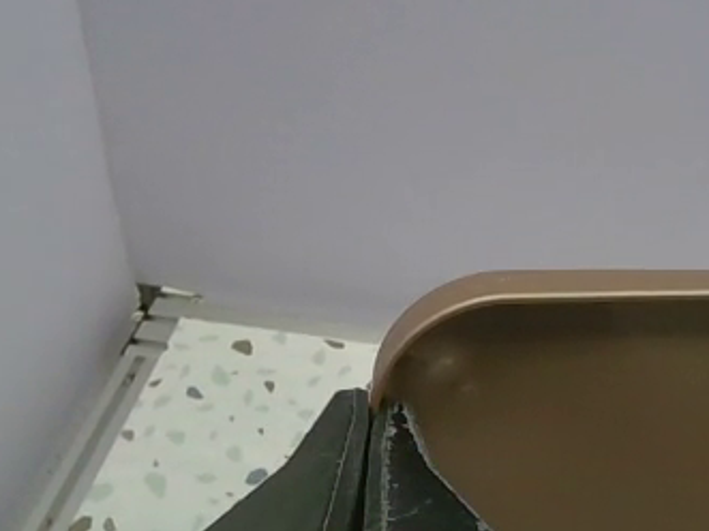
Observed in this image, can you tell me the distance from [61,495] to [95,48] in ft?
1.010

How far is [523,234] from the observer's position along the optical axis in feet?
2.009

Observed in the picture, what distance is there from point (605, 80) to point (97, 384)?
439 millimetres

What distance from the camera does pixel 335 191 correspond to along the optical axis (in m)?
0.627

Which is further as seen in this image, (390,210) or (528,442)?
(390,210)

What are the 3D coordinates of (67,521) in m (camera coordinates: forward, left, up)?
(0.555, 0.186, -0.167)

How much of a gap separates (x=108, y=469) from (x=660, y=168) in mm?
431

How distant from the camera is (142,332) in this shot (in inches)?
27.55

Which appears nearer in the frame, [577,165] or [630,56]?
[630,56]

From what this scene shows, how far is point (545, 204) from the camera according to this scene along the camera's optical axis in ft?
1.942

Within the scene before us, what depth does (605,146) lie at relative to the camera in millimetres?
552

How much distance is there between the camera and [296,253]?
673 millimetres

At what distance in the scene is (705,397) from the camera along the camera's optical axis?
14.1cm

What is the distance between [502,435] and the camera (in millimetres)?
148

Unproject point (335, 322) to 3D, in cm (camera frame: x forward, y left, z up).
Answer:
(70.0, 1.5, -4.7)

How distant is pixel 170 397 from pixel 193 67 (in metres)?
0.242

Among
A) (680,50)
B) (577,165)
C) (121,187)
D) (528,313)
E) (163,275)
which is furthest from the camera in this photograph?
(163,275)

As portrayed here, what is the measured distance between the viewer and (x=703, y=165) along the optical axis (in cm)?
54.4

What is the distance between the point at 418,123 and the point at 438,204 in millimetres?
68

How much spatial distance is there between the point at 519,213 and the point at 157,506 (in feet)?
1.054

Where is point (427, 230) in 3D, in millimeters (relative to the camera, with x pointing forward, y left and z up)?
(630, -56, 27)

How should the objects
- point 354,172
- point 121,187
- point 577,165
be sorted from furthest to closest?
point 121,187 → point 354,172 → point 577,165
